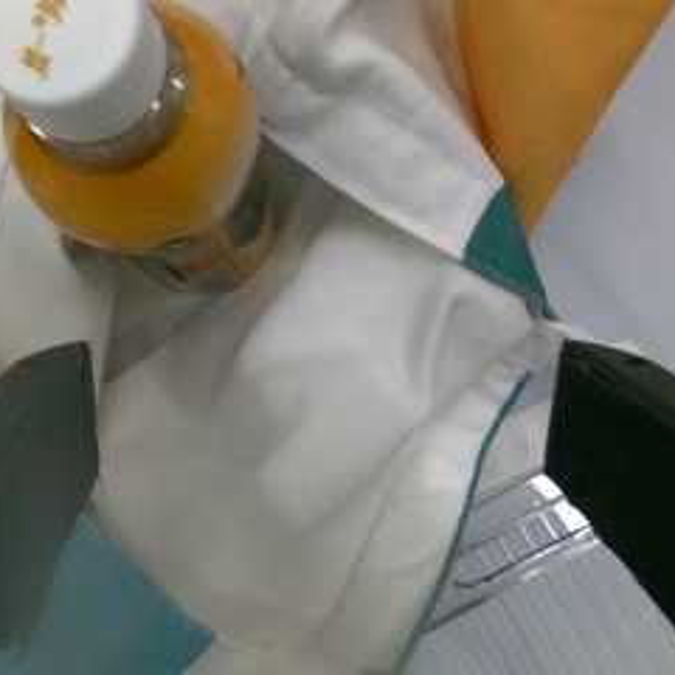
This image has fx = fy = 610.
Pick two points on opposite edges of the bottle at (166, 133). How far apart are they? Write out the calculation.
Physical span ≈ 5.4 cm
Opposite edges: (14, 159), (255, 119)
Span in the image = sqrt((255 - 14)^2 + (159 - 119)^2) = 244 px
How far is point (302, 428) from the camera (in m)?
0.173
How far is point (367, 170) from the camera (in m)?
0.176
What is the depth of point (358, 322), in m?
0.195
